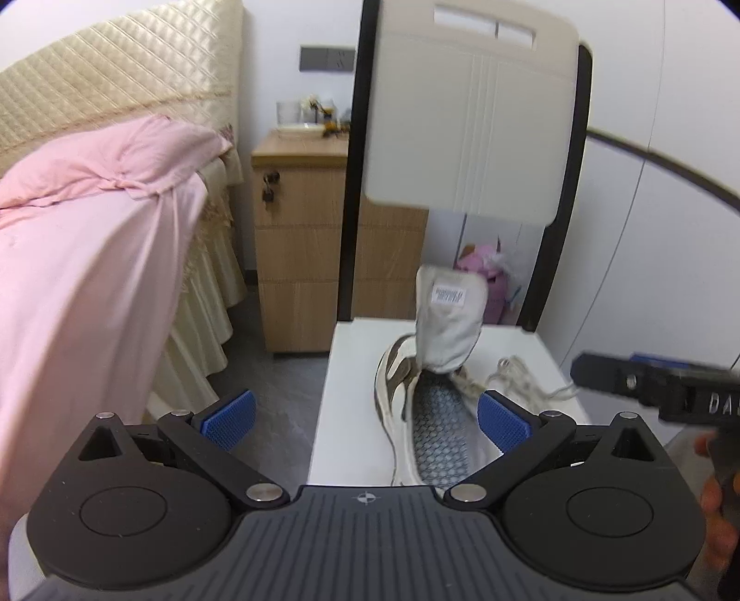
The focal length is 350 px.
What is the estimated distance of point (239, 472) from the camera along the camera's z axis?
0.212 feet

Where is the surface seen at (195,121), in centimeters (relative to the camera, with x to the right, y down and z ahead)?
(-48.4, -53.2, 79.2)

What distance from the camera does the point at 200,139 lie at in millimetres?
692

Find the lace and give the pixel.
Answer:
(522,381)

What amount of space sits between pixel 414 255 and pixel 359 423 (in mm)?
549

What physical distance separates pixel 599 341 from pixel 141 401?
2.729ft

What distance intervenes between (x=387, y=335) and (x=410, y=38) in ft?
1.376

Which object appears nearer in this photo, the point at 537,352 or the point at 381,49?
the point at 381,49

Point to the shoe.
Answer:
(423, 416)

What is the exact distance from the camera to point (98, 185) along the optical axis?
479 mm

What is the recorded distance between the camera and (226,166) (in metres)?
0.893

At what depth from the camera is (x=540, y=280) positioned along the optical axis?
0.507 metres

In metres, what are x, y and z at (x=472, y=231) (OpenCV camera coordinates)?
(0.394, -0.285, 1.211)

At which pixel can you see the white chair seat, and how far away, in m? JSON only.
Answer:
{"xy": [344, 370], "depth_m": 0.441}

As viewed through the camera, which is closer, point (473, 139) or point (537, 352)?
point (473, 139)

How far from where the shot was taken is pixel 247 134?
969mm

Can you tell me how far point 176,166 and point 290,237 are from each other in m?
0.306

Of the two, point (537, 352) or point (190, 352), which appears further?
point (190, 352)

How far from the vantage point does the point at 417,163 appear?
0.426m

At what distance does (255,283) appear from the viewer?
1.284 metres
